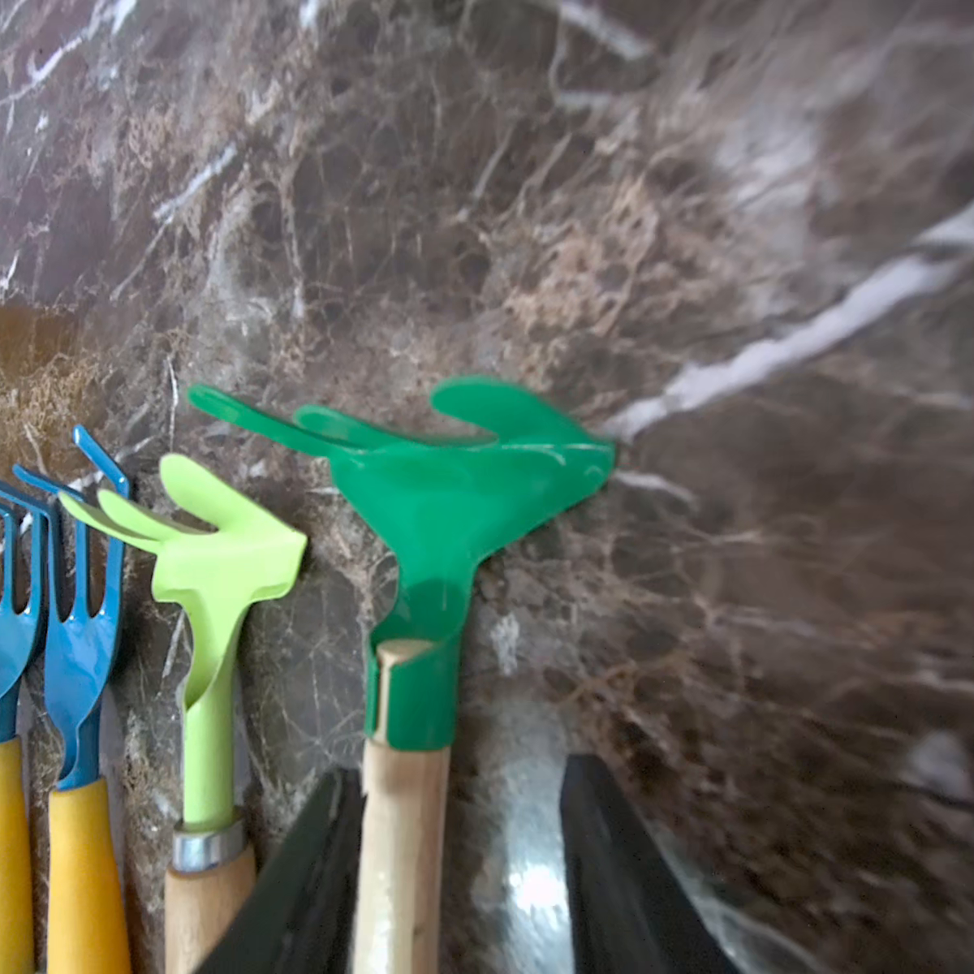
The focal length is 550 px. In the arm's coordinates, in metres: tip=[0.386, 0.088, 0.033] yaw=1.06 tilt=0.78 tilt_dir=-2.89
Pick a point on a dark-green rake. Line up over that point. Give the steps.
Dark-green rake: at (450, 505)
Spot straight below the gripper: (526, 765)
Offset right in the image ≈ -0.013 m
Offset up in the image ≈ 0.049 m
Image right, in the arm's axes = (cos(yaw), sin(yaw)) = (cos(1.06), sin(1.06)) = (0.489, 0.872)
Image up, in the arm's axes = (-sin(yaw), cos(yaw)) = (-0.872, 0.489)
Move = offset right × image right + offset up × image up = -0.013 × (0.489, 0.872) + 0.049 × (-0.872, 0.489) = (-0.049, 0.013) m
Goal = tip + move = (0.386, 0.088) + (-0.049, 0.013) = (0.337, 0.101) m
Distance to move = √((-0.049)² + 0.013²) = 0.051 m
Lined up before the move (within 0.02 m)? 0.051 ≥ 0.02, so no
